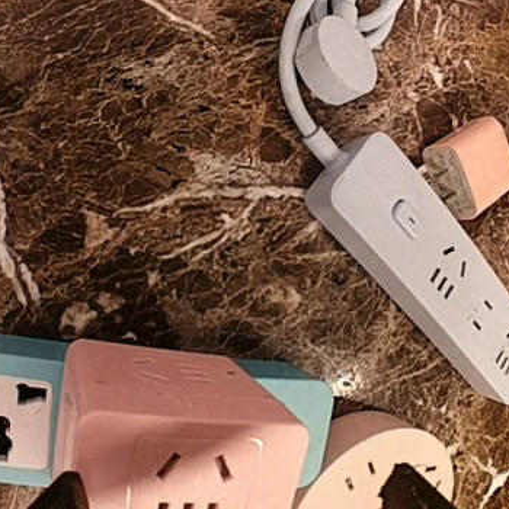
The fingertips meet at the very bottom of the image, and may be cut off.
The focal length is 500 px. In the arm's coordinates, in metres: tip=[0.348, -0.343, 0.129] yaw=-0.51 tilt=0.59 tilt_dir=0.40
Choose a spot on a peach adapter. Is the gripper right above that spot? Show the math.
Peach adapter: at (188, 455)
Going straight down, the gripper lands at: (207, 462)
Gap right in the picture ~ -0.005 m
Gap up in the picture ~ 0.003 m
Picture right, in the arm's axes = (cos(yaw), sin(yaw)) = (cos(-0.51), sin(-0.51)) = (0.873, -0.488)
Picture up, in the arm's axes = (-sin(yaw), cos(yaw)) = (0.488, 0.873)
Move = gap right * picture right + gap up * picture up = -0.005 * (0.873, -0.488) + 0.003 * (0.488, 0.873) = (-0.003, 0.005) m
New position = tip + move = (0.348, -0.343) + (-0.003, 0.005) = (0.345, -0.338) m
Length of the move = sqrt((-0.003)**2 + 0.005**2) = 0.006 m
Lined up (within 0.02 m)? 0.006 < 0.02, so yes
